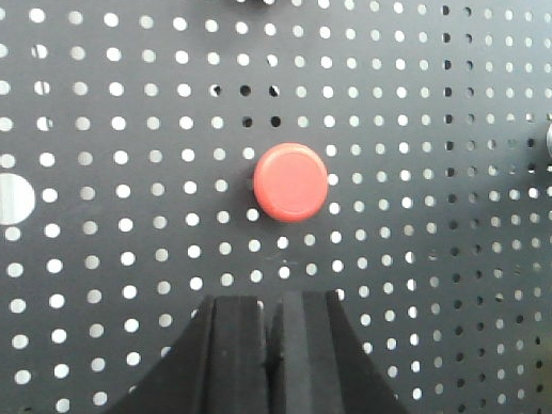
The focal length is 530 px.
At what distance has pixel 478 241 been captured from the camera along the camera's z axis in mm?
327

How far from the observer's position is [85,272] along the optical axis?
0.788 feet

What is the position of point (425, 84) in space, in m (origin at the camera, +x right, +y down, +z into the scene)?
(0.086, -0.071, 0.305)

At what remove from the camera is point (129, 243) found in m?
0.246

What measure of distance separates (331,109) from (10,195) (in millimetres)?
162

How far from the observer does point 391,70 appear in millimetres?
296

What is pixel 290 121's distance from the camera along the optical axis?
0.274m

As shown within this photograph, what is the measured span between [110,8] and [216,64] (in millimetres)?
54

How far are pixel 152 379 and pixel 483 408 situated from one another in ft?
1.024

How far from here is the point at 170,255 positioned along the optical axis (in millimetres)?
253

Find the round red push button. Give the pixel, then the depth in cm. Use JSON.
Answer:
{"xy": [292, 181], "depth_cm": 25.1}

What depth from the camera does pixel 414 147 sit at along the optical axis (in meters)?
0.304

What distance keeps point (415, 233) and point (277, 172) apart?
0.352ft

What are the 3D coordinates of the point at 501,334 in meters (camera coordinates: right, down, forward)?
(0.142, 0.081, 0.339)

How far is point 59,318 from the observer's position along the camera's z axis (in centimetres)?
23.7

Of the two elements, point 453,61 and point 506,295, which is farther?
point 506,295

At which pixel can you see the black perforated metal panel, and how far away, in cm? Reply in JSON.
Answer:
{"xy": [131, 284], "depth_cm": 24.8}

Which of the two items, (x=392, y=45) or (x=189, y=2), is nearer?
(x=189, y=2)

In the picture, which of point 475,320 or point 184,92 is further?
point 475,320
